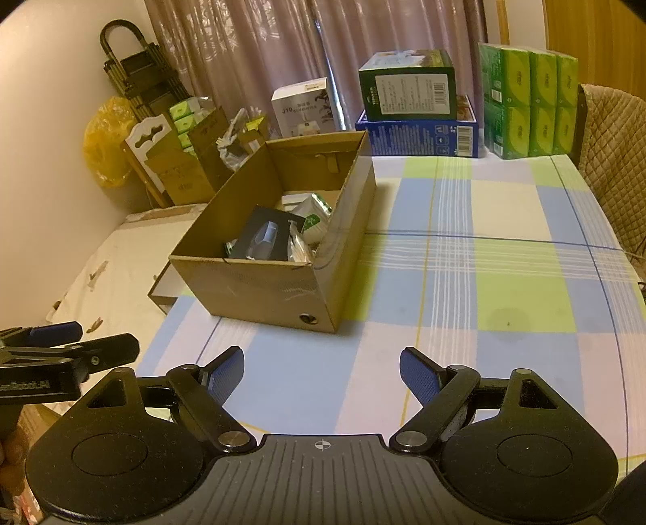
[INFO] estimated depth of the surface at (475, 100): 124.3 centimeters
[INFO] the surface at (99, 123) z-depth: 108.7 centimeters
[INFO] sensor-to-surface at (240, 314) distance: 42.4 centimeters
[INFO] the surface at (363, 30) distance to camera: 113.9 centimeters
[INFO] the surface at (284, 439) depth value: 5.7 centimeters
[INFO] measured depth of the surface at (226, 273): 34.9 centimeters
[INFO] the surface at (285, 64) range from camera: 139.3 centimeters
